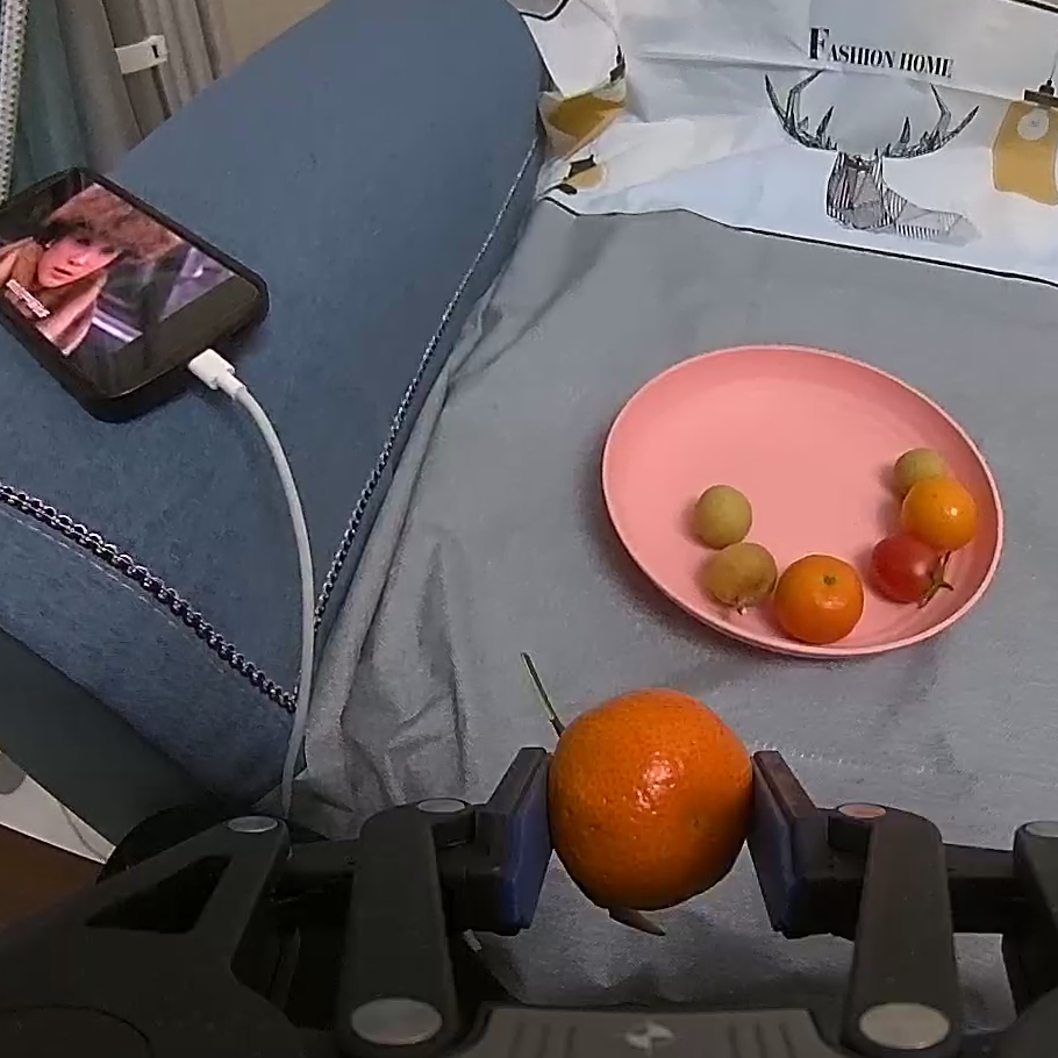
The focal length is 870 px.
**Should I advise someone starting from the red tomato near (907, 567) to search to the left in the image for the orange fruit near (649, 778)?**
yes

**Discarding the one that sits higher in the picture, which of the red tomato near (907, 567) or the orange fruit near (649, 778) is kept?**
the orange fruit

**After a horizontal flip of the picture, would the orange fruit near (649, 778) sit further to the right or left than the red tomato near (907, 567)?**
right

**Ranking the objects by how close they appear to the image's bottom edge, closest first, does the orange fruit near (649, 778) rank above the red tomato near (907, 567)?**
yes

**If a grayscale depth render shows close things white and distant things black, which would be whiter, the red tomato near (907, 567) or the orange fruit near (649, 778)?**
the orange fruit

